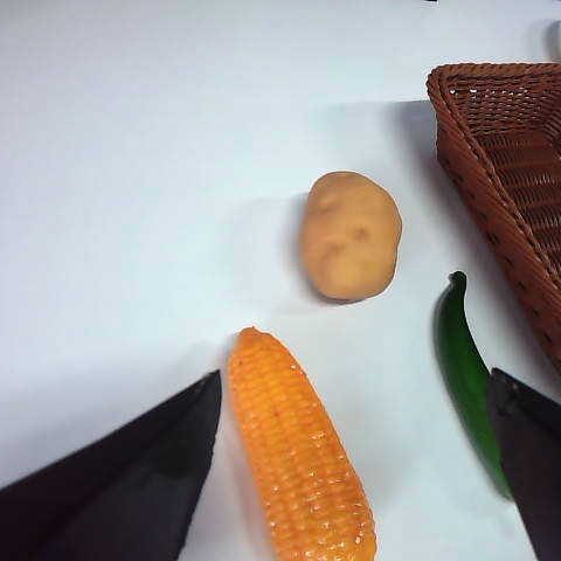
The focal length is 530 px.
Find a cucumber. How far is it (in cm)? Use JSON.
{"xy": [469, 379], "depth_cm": 33.0}
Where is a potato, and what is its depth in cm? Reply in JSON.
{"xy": [348, 234], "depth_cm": 30.7}
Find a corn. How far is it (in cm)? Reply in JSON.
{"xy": [300, 449], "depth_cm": 24.1}
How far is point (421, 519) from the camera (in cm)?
29.8
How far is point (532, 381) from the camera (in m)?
0.367
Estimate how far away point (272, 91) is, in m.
0.434
